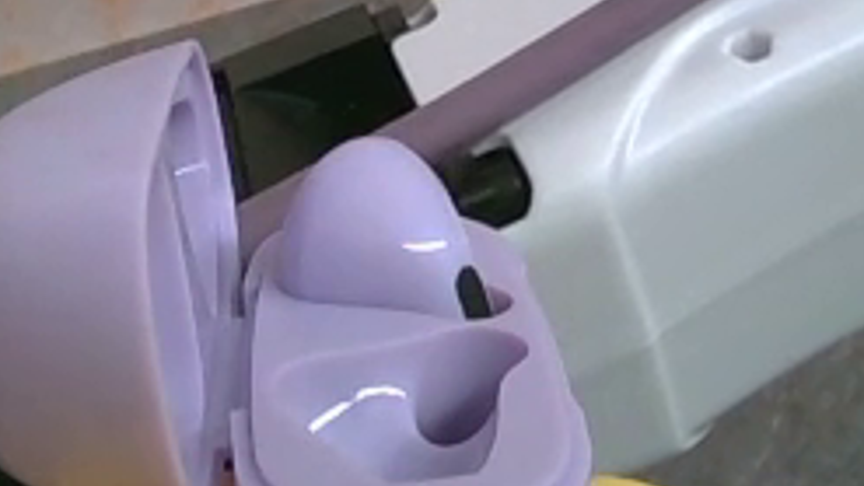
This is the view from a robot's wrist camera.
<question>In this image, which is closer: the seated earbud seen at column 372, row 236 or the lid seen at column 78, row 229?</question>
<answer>The lid is nearer the lens.</answer>
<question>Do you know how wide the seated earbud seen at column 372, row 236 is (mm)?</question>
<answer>12 mm wide.</answer>
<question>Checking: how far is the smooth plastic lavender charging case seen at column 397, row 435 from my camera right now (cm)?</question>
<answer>I'd estimate 8.0 cm.</answer>
